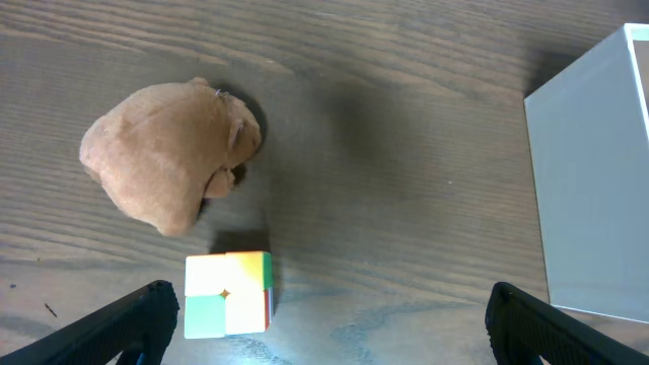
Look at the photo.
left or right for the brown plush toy left
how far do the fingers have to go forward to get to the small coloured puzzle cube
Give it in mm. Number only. 88
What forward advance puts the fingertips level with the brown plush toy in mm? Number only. 111
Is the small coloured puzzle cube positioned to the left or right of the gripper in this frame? left
